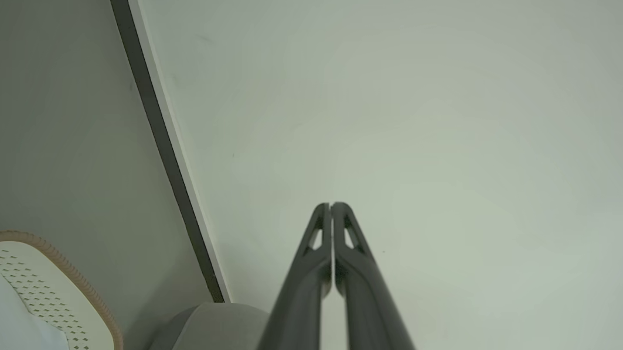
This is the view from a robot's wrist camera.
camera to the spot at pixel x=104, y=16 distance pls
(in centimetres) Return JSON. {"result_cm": 61.4}
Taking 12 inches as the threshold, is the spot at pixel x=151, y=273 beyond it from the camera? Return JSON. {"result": true}
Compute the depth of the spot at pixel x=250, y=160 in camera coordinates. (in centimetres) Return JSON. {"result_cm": 76.8}
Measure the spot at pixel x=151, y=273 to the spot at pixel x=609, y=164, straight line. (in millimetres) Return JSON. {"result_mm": 1201}
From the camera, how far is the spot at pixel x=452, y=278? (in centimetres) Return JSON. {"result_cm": 87.1}
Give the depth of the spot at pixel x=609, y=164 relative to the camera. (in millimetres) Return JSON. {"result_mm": 675}
